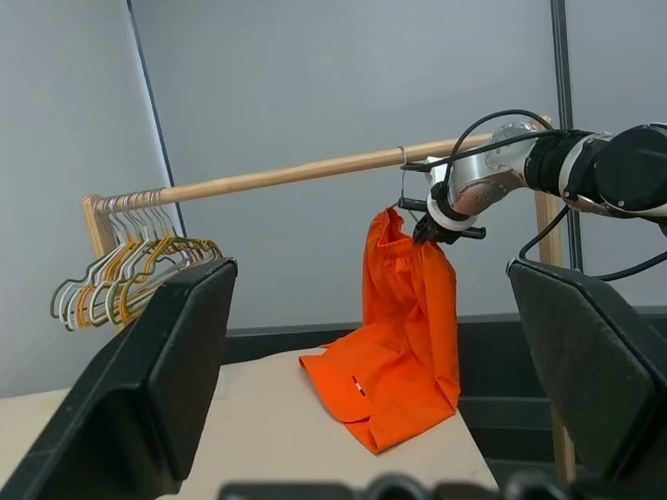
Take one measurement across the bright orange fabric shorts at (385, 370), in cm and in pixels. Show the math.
Real size ≈ 24.8 cm
Edges: (352, 434), (445, 256)
Size in pixels = √((445 − 352)² + (434 − 256)²) = 201 px
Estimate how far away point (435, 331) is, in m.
0.522
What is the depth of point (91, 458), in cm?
5.9
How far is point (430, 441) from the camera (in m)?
0.431
